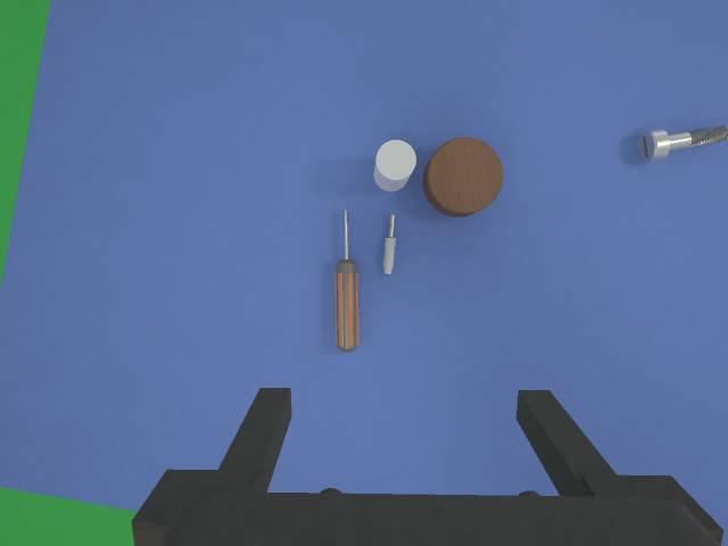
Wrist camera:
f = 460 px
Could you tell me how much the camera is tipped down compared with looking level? ~89°
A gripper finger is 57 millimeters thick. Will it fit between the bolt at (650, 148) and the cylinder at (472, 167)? Yes
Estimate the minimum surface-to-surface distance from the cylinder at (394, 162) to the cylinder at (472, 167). ~11 millimeters
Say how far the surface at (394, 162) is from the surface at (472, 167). ~60 millimeters
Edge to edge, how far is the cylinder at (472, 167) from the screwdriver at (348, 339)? ~59 millimeters
